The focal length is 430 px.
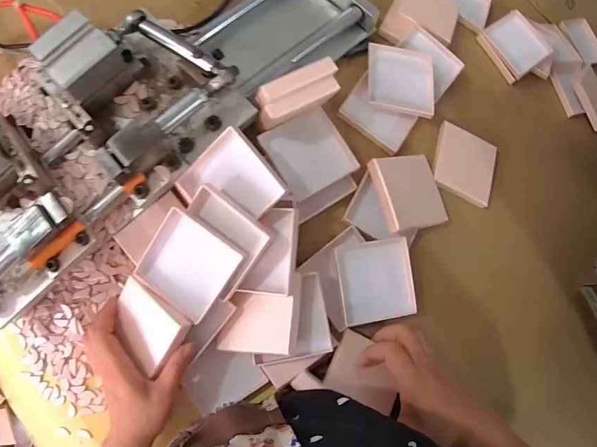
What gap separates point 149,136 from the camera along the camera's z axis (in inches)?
13.78

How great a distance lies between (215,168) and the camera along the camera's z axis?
1.322 feet

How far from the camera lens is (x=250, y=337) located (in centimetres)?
40.3

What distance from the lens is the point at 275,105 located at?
39.7 cm

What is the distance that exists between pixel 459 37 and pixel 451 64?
0.244ft

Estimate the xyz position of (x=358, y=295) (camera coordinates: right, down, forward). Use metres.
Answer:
(0.063, 0.073, 0.438)

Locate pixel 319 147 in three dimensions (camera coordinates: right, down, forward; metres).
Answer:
(0.024, -0.079, 0.450)

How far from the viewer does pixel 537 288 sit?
495 millimetres

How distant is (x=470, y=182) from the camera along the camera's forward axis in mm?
482

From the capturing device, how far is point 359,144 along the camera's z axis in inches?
19.25

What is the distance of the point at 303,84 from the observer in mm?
401

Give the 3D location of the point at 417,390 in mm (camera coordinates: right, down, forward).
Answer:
(114, 145, 357)

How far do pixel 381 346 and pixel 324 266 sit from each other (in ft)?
0.350

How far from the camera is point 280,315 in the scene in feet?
1.345

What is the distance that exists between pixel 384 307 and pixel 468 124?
10.10 inches
